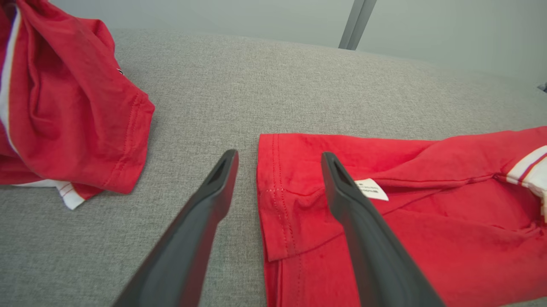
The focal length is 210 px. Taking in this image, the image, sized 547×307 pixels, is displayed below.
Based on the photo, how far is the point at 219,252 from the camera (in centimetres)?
13.6

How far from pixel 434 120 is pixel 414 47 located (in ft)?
1.794

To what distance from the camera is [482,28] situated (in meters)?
0.602

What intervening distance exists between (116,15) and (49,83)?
0.505 metres

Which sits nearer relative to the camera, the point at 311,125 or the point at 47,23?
the point at 47,23

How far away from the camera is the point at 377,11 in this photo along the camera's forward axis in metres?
0.568

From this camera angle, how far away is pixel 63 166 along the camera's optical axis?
0.120m

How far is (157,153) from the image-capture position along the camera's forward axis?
0.170m

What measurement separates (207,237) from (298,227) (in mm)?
77

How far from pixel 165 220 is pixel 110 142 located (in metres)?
0.065

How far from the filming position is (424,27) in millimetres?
601

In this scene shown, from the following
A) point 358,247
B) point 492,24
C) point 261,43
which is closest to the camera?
point 358,247

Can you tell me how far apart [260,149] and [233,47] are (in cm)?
19.9

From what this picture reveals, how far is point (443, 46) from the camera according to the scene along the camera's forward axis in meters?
0.645

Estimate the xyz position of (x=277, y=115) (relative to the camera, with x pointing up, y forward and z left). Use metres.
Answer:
(0.032, 0.216, -0.005)

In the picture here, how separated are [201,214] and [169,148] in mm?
122

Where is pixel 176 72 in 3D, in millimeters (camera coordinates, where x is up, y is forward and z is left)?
(87, 242, 112)

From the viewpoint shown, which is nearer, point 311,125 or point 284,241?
point 284,241

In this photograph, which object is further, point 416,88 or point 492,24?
point 492,24

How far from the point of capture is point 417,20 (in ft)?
1.920

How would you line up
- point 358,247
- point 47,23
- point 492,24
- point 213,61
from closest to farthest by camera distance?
point 358,247 < point 47,23 < point 213,61 < point 492,24

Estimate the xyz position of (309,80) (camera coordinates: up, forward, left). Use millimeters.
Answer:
(85, 267, -47)

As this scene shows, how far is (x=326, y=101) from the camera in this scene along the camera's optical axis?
0.795 feet
